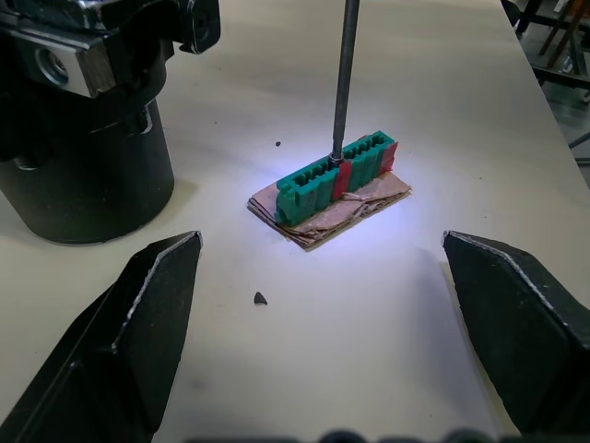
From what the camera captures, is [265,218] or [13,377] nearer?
[13,377]

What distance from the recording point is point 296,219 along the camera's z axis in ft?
0.354

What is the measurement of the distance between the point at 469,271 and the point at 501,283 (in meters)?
0.012

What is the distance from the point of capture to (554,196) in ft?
0.430

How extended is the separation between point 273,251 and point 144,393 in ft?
0.183

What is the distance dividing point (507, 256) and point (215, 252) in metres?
0.077

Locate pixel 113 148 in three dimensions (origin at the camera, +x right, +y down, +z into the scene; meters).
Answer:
(-0.045, -0.018, 0.088)

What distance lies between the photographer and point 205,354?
0.088 meters

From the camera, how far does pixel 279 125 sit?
15.2 cm

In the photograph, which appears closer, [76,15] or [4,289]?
[76,15]

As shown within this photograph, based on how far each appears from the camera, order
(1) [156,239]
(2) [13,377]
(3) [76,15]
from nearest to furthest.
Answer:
(3) [76,15] → (2) [13,377] → (1) [156,239]

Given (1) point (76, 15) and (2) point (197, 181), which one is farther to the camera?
(2) point (197, 181)

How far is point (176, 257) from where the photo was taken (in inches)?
3.21

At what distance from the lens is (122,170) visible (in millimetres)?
94

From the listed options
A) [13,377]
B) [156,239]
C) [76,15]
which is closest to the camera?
[76,15]

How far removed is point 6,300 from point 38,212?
2.5 cm

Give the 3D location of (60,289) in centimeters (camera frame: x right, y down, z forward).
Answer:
(-6.5, 1.8, 9.8)

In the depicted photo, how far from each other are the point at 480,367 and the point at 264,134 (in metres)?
0.110

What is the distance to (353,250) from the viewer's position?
0.370 ft

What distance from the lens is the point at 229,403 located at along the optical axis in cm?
8.1

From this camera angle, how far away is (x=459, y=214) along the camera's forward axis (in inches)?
4.92

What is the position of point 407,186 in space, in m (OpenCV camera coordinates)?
(0.038, -0.012, 0.126)

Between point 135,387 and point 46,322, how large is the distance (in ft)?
0.154
